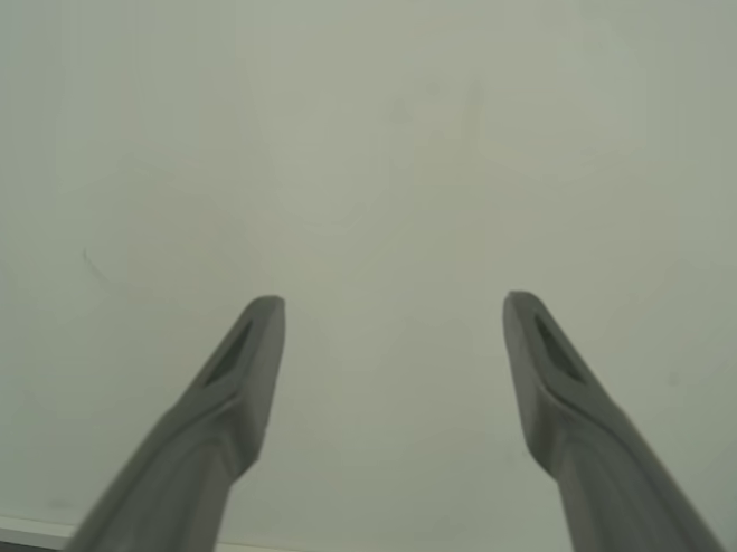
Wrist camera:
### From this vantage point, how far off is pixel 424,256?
It's about 37.4 cm away.

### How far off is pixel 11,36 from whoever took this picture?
I'd estimate 38.1 cm.

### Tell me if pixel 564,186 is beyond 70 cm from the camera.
No.

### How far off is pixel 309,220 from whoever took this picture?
Around 38.4 cm.

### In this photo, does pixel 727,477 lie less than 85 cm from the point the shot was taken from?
Yes.

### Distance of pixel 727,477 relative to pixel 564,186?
That's roughly 25.6 cm.

